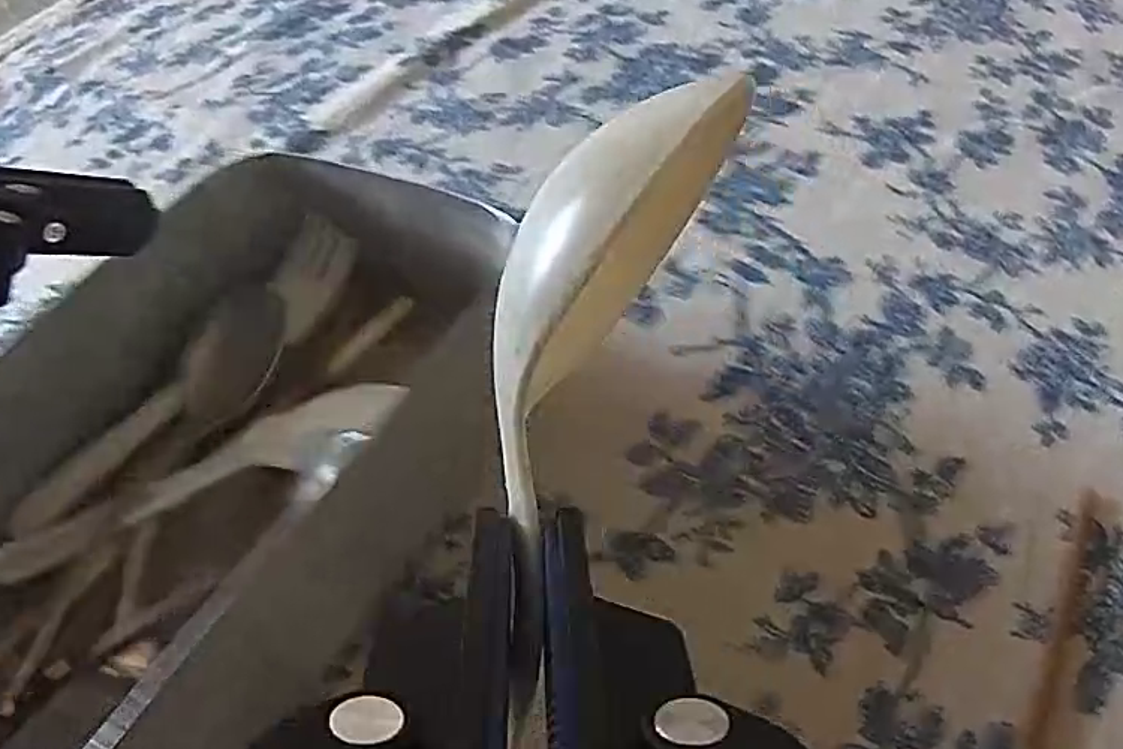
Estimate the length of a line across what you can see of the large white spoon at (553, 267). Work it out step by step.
Actual size ≈ 1.9 cm
Edge pixels: (511, 246), (629, 305)
Size in pixels = √((629 - 511)² + (305 - 246)²) = 132 px
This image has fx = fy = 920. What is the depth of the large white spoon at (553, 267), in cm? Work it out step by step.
Distance = focal length × actual size / size in pixels = 920 × 1.9 / 132 = 13.2 cm
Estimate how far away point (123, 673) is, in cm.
21.6
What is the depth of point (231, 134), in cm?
41.8
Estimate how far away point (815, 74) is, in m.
0.404
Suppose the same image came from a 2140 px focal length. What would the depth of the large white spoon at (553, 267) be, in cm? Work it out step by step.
Distance = focal length × actual size / size in pixels = 2140 × 1.9 / 132 = 30.8 cm
